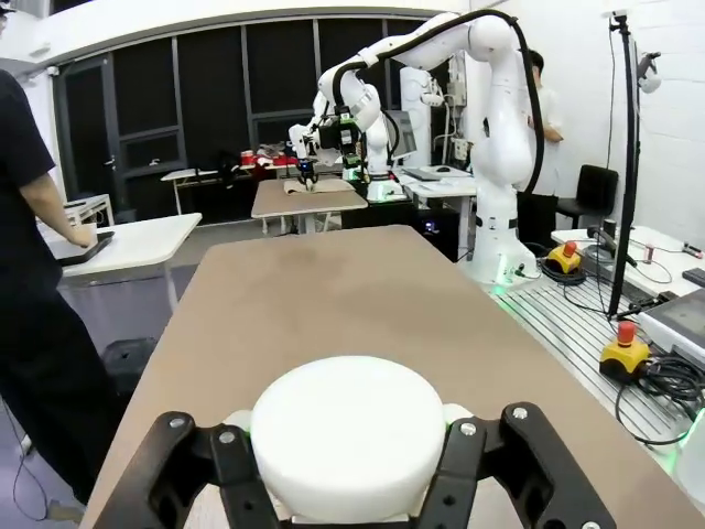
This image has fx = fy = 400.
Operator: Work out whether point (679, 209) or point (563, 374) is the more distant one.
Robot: point (679, 209)
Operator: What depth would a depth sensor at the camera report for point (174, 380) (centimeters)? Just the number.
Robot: 51
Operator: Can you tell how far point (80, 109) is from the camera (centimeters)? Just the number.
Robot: 380
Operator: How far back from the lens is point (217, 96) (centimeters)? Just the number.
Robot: 426
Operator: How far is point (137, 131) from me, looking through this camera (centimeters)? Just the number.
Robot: 415
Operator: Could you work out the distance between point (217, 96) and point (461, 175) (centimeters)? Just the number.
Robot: 319
